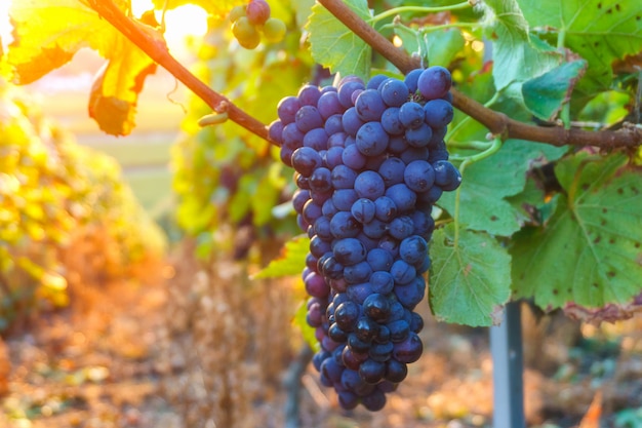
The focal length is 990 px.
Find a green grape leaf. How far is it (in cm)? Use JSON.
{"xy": [497, 187], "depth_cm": 60.1}
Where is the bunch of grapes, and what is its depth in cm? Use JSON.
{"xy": [368, 218], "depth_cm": 49.3}
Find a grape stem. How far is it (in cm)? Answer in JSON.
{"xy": [462, 169], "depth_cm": 54.1}
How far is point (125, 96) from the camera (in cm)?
59.6
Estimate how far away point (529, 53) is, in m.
0.556
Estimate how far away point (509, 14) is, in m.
0.548
